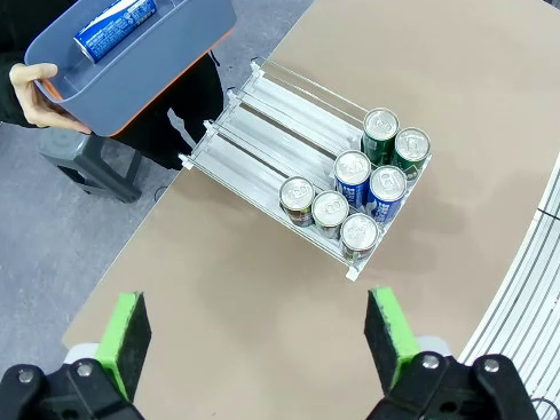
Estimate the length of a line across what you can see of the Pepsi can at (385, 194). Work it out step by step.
Actual size: about 4.6 cm
Edge pixels: (369, 192), (402, 197)
Apparent size = sqrt((402 - 369)^2 + (197 - 192)^2) = 33 px
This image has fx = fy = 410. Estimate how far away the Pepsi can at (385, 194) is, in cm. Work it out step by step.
Distance from the camera = focal length * actual size / apparent size = 410 * 4.6 / 33 = 57.2 cm
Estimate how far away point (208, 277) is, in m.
0.691
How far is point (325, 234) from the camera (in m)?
0.640
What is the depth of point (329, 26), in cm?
81.0
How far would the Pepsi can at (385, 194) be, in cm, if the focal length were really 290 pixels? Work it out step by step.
Distance from the camera = focal length * actual size / apparent size = 290 * 4.6 / 33 = 40.4 cm
